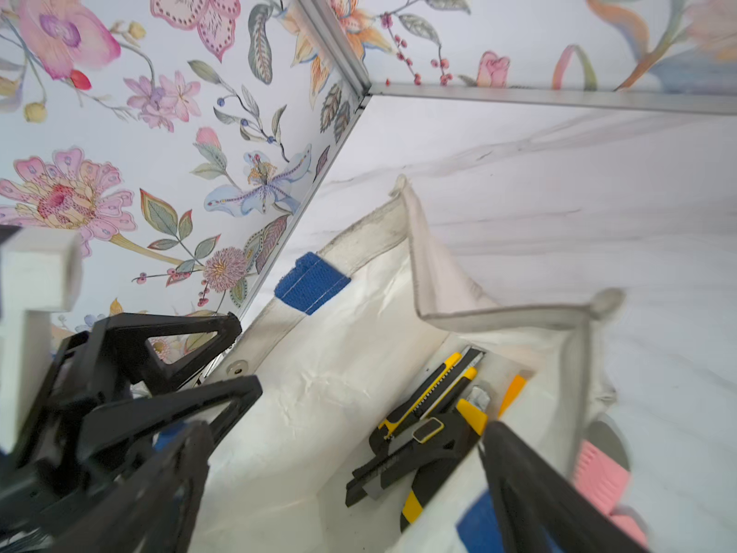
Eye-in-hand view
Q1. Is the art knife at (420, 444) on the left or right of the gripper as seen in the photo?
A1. right

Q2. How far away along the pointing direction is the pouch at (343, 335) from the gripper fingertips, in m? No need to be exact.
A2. 0.14

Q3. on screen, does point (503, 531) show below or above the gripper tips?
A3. below

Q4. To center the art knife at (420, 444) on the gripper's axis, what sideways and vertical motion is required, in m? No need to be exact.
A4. right by 0.07, down by 0.18

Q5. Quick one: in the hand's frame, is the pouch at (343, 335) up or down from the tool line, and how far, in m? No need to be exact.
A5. down by 0.07

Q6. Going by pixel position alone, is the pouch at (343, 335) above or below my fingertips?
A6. above

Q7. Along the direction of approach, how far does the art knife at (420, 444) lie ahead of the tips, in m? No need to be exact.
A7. 0.12

